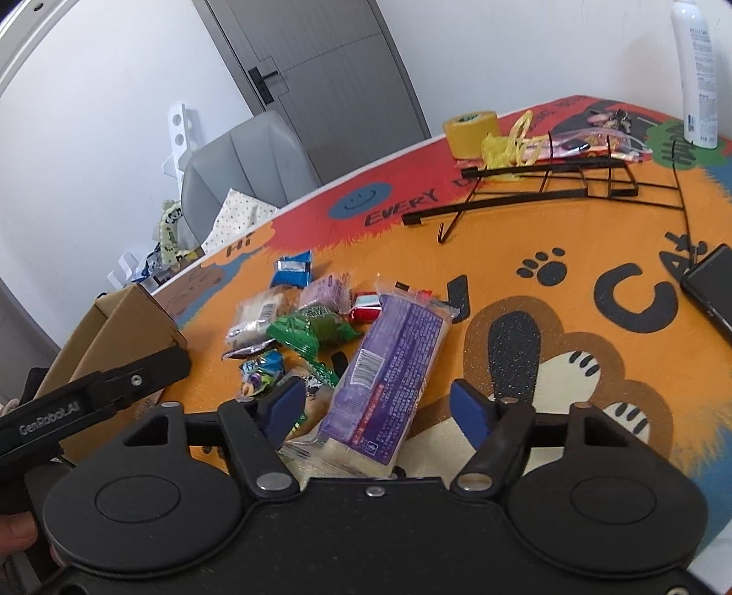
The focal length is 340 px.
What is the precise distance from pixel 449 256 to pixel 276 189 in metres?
0.91

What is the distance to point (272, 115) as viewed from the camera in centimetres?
94.8

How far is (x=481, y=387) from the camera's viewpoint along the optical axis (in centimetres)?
20.0

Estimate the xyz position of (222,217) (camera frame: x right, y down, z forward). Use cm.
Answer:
(-50.2, -27.8, 102.1)

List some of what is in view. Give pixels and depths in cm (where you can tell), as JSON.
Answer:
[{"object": "orange cartoon-cat tablecloth", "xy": [572, 238], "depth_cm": 25.6}, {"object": "wire rack", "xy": [551, 195]}, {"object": "tape roll", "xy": [471, 131], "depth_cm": 40.7}, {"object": "long purple packet", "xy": [394, 366], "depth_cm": 19.7}]

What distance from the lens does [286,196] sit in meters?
1.05

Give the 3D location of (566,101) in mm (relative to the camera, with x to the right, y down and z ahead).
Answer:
(379, -399, 517)

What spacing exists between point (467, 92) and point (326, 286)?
4.147 ft

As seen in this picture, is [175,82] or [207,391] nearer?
[207,391]

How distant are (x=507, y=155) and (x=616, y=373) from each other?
0.943ft

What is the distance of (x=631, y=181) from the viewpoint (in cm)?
27.1

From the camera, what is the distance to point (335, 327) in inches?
10.12

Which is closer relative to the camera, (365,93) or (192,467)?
(192,467)

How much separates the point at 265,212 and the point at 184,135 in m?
1.06

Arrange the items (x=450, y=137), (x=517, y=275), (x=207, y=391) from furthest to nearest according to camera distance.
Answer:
(x=450, y=137) > (x=207, y=391) > (x=517, y=275)

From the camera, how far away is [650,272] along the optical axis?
0.20 meters

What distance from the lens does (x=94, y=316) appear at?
0.36 meters

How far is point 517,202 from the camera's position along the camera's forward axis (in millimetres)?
316
